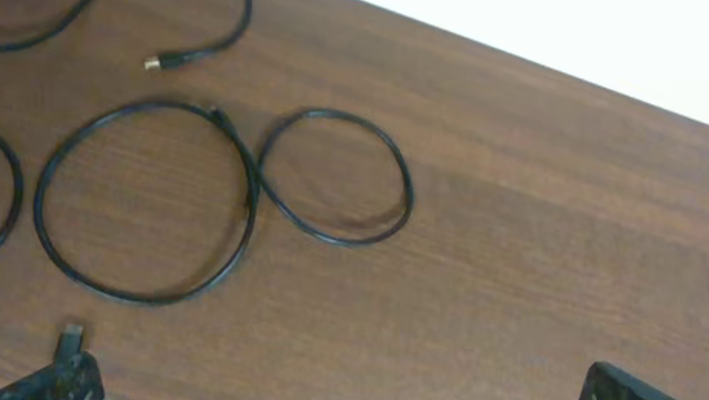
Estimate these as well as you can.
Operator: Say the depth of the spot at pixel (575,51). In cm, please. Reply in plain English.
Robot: The spot at pixel (575,51) is at a depth of 50.0 cm.
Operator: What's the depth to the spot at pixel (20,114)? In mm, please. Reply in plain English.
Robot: Seen from the camera, the spot at pixel (20,114) lies at a depth of 406 mm.
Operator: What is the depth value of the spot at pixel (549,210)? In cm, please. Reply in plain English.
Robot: The z-distance from the camera to the spot at pixel (549,210) is 47.6 cm.
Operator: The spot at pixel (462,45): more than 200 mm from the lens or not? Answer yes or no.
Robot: Yes.
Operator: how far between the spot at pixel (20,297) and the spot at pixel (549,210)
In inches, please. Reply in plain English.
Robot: Taking depth into account, the spot at pixel (20,297) and the spot at pixel (549,210) are 17.8 in apart.
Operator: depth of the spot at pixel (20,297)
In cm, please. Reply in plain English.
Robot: In this image, the depth of the spot at pixel (20,297) is roughly 36.5 cm.
